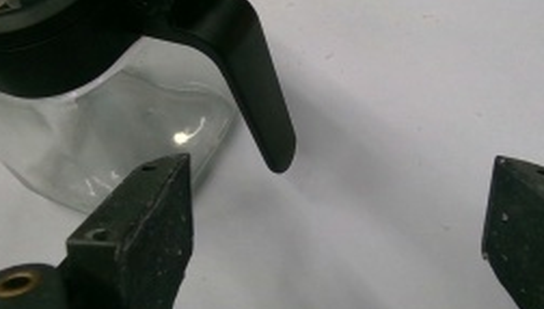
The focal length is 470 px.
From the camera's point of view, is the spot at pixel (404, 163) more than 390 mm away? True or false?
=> False.
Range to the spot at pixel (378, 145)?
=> It's roughly 173 mm from the lens.
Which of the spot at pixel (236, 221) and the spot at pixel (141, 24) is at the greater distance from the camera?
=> That would be the spot at pixel (236, 221).
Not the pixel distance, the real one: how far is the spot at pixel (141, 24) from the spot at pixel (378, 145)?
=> 96 mm
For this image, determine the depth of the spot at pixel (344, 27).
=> The depth is 219 mm.
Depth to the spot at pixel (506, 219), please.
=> The spot at pixel (506, 219) sits about 88 mm away.
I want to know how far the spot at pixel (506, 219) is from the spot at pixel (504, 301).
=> Approximately 59 mm.
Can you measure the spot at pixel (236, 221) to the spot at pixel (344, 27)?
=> The distance is about 110 mm.
